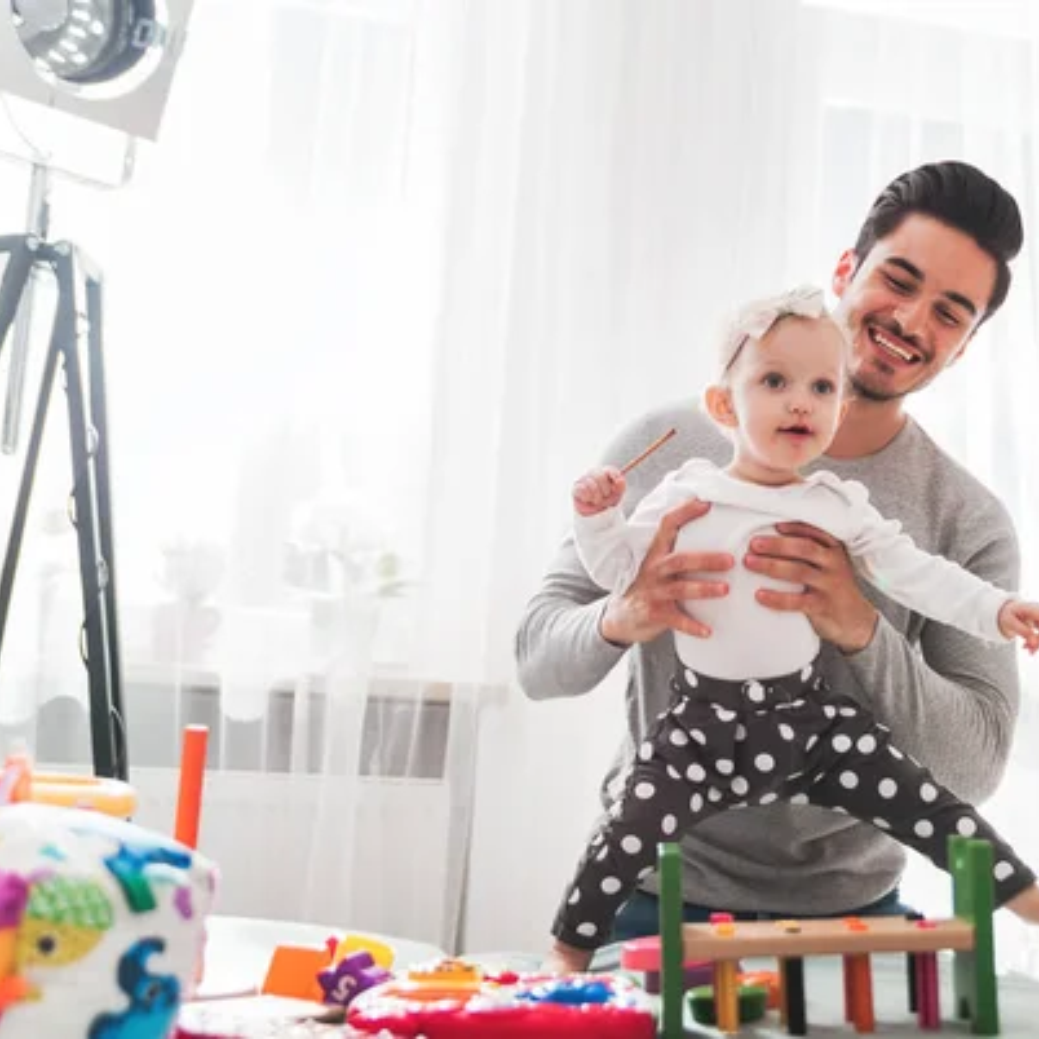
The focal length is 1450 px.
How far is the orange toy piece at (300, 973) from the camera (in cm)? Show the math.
Edge pixels: (261, 984), (322, 994)
Real span ≈ 4.4 cm
Span in pixels = √((322 - 261)² + (994 - 984)²) = 62 px
Depth = focal length × real span / span in pixels = 1450 × 4.4 / 62 = 102.9 cm
